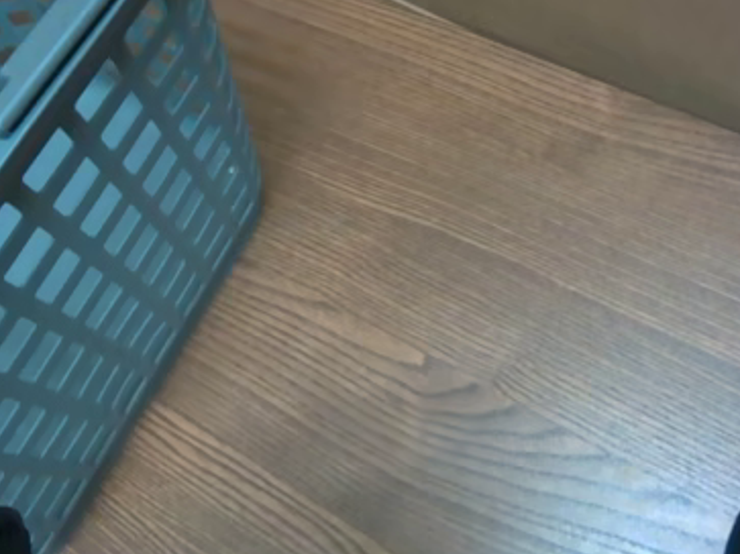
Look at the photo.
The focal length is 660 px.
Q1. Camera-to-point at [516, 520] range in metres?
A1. 0.412 metres

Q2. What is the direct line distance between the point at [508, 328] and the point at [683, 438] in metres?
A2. 0.131 metres

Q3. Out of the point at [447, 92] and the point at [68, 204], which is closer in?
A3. the point at [68, 204]

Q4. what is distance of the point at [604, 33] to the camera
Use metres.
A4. 0.505 metres

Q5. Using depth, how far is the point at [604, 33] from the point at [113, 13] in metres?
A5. 0.386 metres

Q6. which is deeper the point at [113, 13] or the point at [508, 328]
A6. the point at [508, 328]

